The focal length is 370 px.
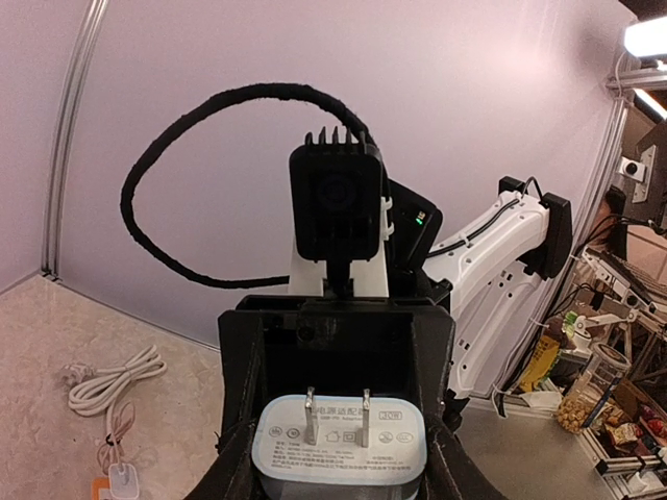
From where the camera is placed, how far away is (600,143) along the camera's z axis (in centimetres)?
58.0

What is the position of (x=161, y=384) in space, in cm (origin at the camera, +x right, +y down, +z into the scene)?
(-26.0, 20.1, 48.5)

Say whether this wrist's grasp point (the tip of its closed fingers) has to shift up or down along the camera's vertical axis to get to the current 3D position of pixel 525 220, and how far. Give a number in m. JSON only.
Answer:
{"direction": "up", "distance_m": 0.083}

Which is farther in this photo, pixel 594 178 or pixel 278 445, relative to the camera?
pixel 594 178

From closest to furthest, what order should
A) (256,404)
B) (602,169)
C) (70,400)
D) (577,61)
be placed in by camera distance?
(256,404) → (70,400) → (577,61) → (602,169)

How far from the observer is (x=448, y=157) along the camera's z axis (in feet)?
1.963

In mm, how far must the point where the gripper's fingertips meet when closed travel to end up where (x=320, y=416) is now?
13

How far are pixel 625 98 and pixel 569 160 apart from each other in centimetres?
19.2

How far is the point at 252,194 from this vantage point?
61.8 centimetres

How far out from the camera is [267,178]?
0.610m

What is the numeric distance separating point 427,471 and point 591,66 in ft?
2.569

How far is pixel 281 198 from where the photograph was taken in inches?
24.33

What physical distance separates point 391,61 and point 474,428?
0.681 metres

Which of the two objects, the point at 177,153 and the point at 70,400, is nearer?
the point at 70,400

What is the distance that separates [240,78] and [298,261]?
50.5 centimetres

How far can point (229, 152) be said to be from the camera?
59.8 centimetres

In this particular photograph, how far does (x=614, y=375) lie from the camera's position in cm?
62.5

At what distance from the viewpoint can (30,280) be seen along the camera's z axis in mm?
550

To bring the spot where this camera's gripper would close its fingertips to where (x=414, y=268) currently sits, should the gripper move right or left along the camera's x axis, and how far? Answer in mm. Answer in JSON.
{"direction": "right", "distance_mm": 58}

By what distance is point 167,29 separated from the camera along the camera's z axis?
1.744 ft

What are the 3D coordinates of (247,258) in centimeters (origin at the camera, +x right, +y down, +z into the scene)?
(-15.7, 1.5, 65.1)

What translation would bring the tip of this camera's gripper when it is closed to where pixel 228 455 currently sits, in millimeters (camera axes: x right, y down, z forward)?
(-25, -4, -21)

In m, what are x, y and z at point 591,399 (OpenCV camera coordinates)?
(0.591, 0.342, 0.657)

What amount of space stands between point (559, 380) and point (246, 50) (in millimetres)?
1092

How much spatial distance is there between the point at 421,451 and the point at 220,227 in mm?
608

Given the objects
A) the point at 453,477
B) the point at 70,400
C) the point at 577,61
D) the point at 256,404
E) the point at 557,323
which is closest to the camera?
the point at 453,477

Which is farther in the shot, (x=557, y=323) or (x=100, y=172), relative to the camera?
(x=557, y=323)
